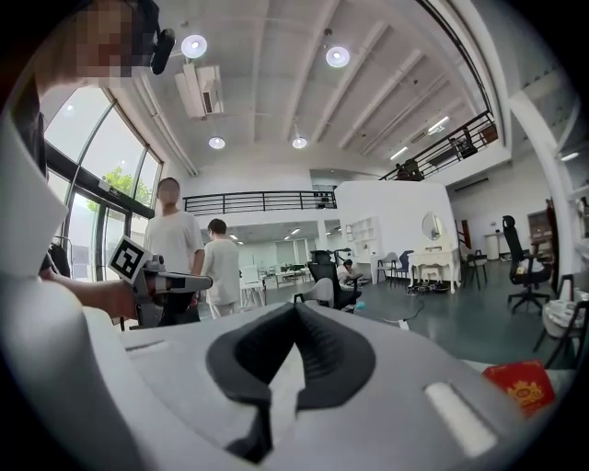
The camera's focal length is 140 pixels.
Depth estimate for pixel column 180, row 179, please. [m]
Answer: 4.115 m
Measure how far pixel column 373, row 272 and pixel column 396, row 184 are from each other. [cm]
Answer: 249.9 cm
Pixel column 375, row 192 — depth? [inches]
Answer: 150.8 in
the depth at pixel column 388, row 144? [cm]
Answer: 593.1 cm
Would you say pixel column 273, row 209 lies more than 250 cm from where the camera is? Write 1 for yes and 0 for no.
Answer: 1
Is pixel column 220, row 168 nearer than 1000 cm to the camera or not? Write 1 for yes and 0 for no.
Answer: 1
